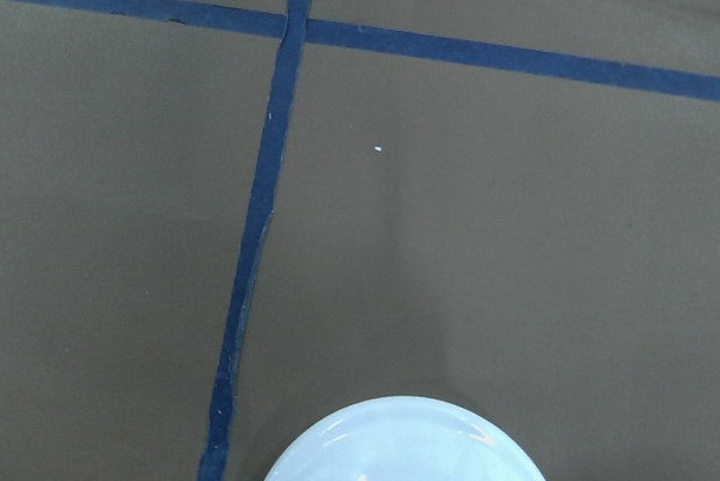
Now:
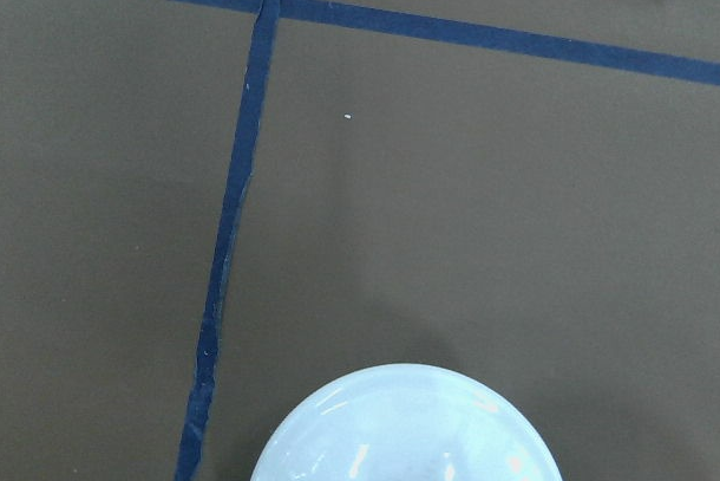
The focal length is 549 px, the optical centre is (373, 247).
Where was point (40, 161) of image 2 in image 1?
[46, 197]
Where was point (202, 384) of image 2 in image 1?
[214, 447]
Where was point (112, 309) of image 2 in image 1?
[118, 359]
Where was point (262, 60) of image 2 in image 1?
[286, 89]
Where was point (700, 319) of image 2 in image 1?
out of view
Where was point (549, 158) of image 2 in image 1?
[603, 194]
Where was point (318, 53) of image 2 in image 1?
[346, 81]
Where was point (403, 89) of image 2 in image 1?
[439, 118]
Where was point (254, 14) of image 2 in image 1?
[278, 39]
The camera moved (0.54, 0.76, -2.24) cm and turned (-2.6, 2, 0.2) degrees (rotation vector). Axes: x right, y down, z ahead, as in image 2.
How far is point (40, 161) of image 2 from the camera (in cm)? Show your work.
Match in image 1: (46, 197)
Lens distortion: small
Corrected for the turn = (46, 197) rotated by (2.6, -2, -0.2) degrees = (17, 172)
Parallax in x = 17 - 40 = -23 px
Pixels from centre = 17 - 373 = -356 px
Depth = (focal length · move right - pixels from centre · move ahead) / parallax = (549 · 0.54 - (-356) · (-2.24)) / (-23) = (296.46 - 797.44) / (-23) = -500.98 / (-23) = 21.8 cm
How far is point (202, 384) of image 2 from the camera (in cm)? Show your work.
Match in image 1: (214, 447)
Lens distortion: small
Corrected for the turn = (214, 447) rotated by (2.6, -2, -0.2) degrees = (196, 422)
Parallax in y = 422 - 384 = 38 px
Pixels from centre = 422 - 247 = 175 px
Depth = (focal length · move down - pixels from centre · move ahead) / parallax = (549 · 0.76 - 175 · (-2.24)) / 38 = (417.24 - (-392)) / 38 = 809.24 / 38 = 21.3 cm
